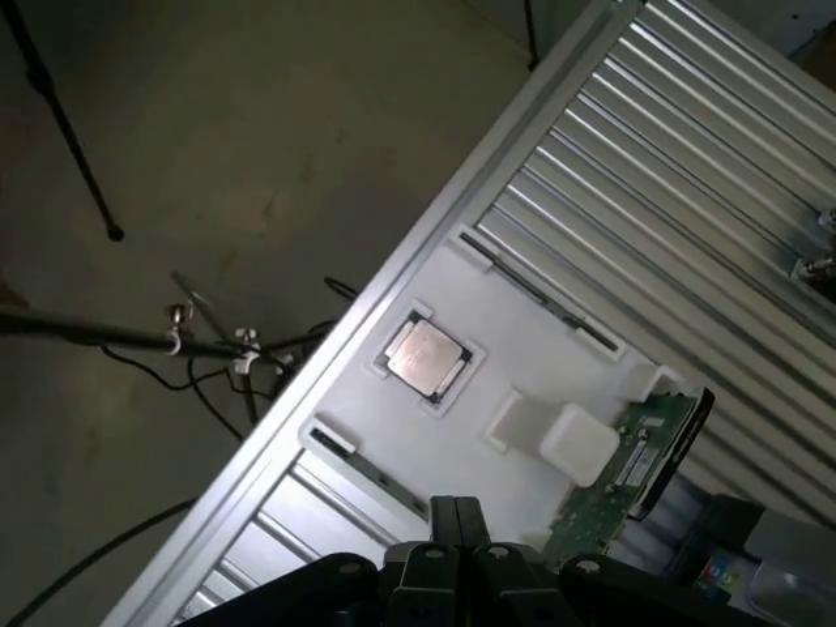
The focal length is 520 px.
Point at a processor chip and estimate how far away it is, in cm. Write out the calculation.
Location: (425, 358)
Opposite edges: (396, 336), (454, 379)
Apparent span = sqrt((454 - 396)**2 + (379 - 336)**2) = 72 px
Physical span ~ 4.9 cm
Distance from the camera = focal length * physical span / apparent span = 520 * 4.9 / 72 = 35.4 cm
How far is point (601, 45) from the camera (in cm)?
41.4
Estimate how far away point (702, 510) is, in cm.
37.0
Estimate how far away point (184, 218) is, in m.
1.25
